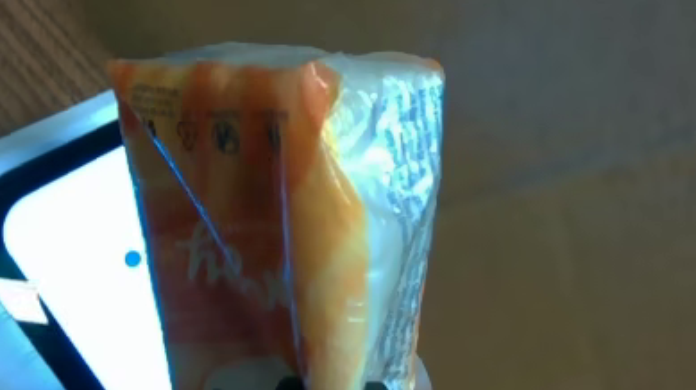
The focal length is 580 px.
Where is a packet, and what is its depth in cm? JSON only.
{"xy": [269, 220], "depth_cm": 8.0}
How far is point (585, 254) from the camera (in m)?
0.21
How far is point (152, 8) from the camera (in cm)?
24.3
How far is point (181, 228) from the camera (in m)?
0.09
